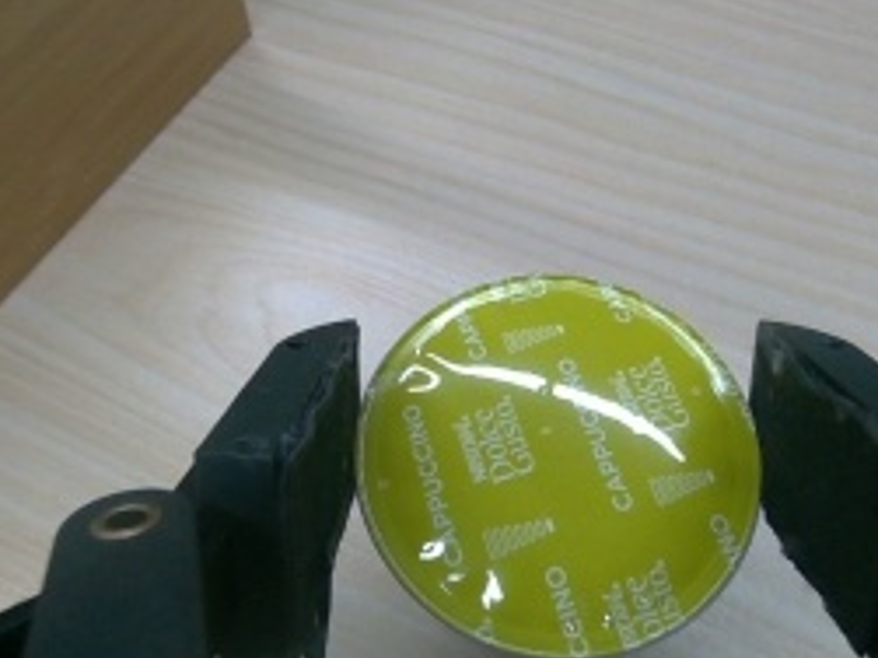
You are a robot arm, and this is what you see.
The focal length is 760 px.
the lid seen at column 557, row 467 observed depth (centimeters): 8
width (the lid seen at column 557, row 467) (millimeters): 45
